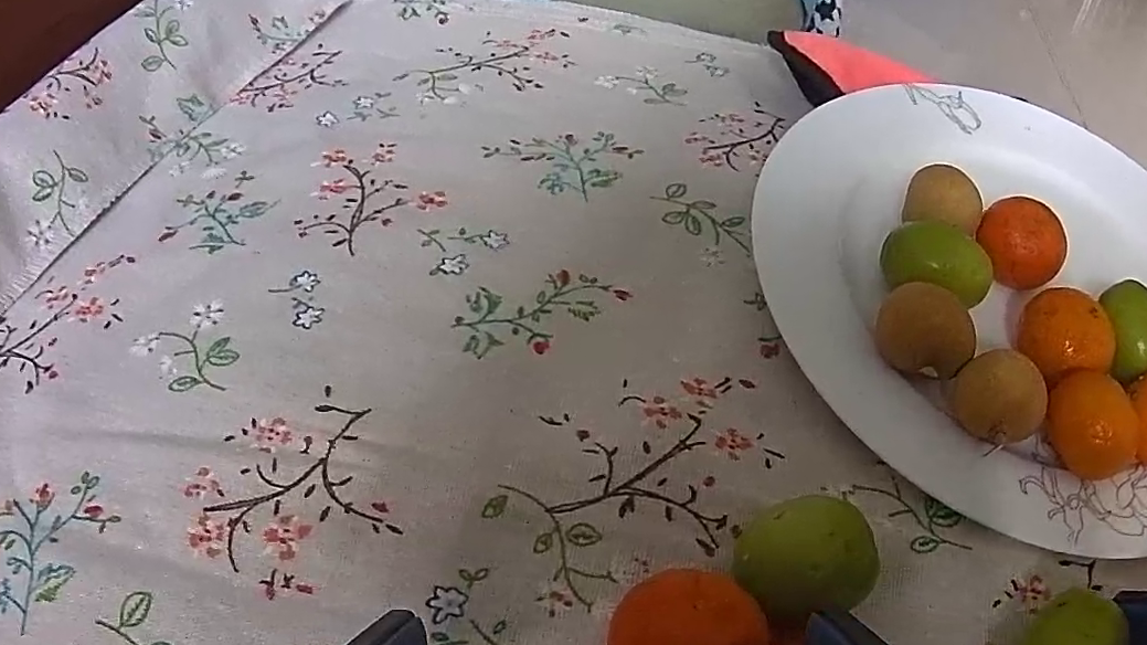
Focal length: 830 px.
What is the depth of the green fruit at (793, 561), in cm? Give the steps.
Actual size ≈ 3.3 cm
Opposite edges: (735, 579), (873, 539)
Apparent size = √((873 − 735)² + (579 − 539)²) = 144 px
Distance from the camera = focal length × actual size / apparent size = 830 × 3.3 / 144 = 19.0 cm
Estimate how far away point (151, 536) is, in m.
0.180
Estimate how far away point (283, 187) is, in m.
0.266
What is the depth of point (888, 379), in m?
0.229
